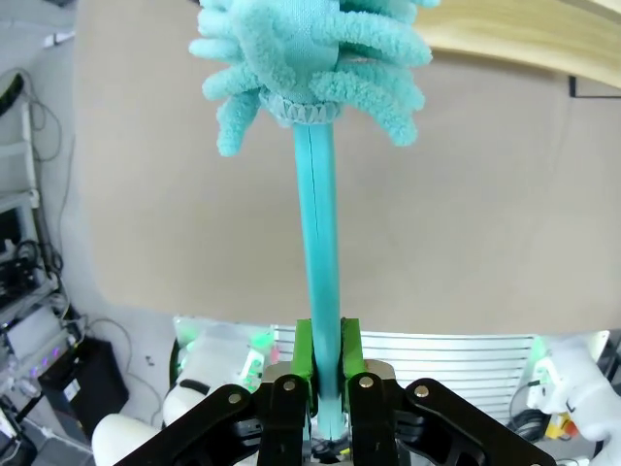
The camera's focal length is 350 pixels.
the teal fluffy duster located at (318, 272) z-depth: 0.12 m
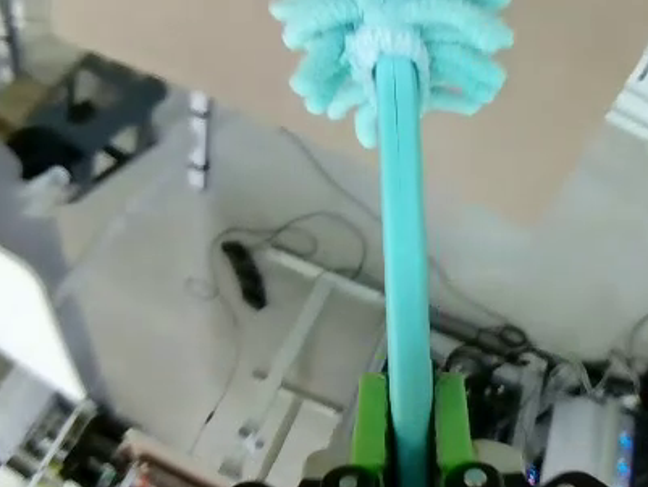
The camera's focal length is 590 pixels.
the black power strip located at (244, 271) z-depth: 2.32 m
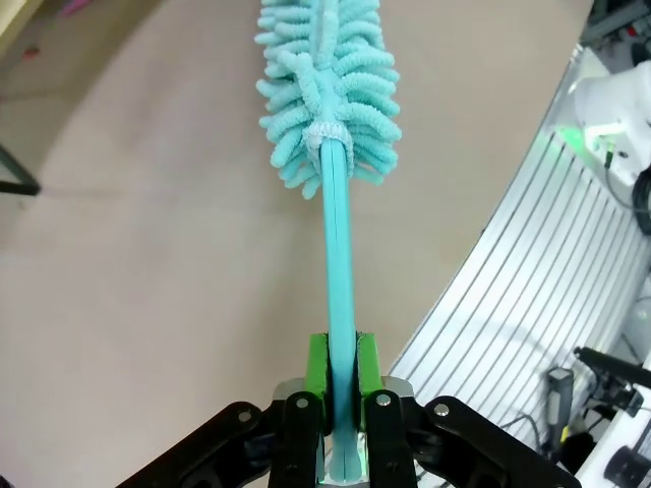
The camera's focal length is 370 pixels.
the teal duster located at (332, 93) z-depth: 0.14 m
